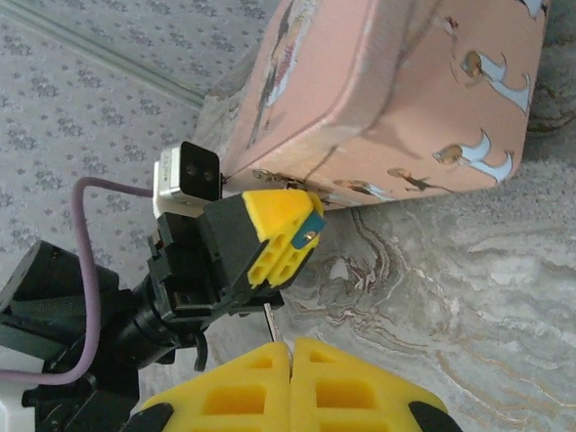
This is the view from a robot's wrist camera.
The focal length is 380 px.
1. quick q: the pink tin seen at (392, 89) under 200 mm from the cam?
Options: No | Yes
Yes
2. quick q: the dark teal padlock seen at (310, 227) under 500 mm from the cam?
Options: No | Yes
Yes
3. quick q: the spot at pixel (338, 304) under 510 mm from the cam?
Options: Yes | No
Yes
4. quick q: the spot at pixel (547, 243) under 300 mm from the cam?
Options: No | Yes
Yes
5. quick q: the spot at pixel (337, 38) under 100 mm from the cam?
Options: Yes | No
No
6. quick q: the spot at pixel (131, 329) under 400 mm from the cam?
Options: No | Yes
Yes
